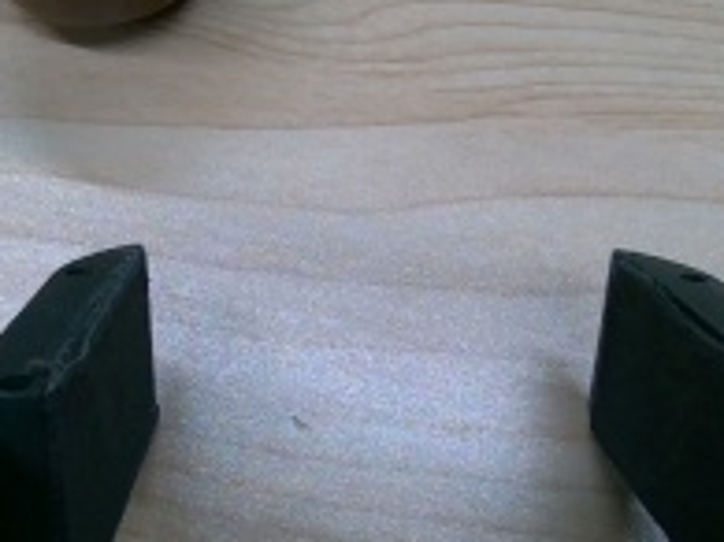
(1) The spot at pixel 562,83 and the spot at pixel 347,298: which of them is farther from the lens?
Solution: The spot at pixel 562,83
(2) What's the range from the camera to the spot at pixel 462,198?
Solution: ~12.4 centimeters
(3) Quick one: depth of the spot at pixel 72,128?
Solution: ~12.6 centimeters
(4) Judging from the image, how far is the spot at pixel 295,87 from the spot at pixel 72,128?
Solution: ~3.7 centimeters
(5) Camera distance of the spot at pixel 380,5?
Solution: ~14.4 centimeters
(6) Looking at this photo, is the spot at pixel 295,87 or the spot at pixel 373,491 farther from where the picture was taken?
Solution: The spot at pixel 295,87
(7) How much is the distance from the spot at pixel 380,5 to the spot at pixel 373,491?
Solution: ~8.6 centimeters
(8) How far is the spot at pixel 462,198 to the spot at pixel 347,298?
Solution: ~2.5 centimeters
